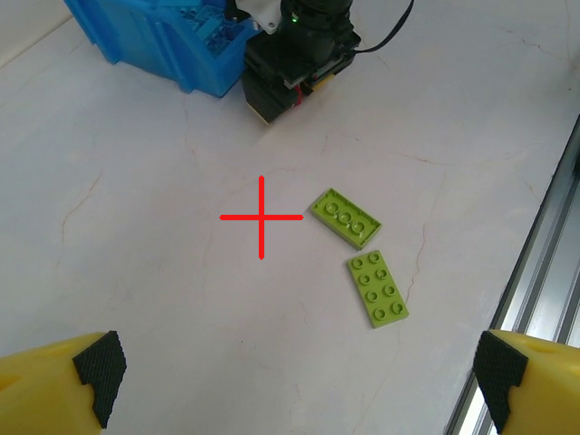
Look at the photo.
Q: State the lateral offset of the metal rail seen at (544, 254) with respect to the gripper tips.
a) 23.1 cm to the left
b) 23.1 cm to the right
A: b
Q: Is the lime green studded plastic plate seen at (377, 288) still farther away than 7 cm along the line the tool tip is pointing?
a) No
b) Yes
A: b
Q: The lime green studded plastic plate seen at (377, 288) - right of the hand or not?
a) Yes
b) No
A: a
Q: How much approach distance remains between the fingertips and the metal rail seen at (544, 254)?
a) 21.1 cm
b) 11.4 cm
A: a
